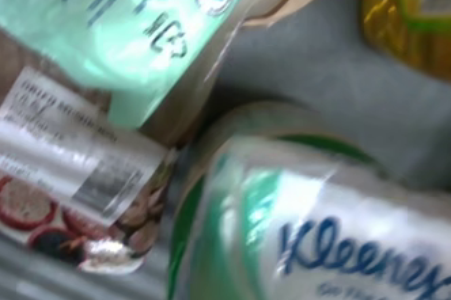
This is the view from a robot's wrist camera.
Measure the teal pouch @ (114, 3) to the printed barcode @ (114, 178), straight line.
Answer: 2.2 inches
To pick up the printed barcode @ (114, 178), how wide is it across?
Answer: 0.5 inches
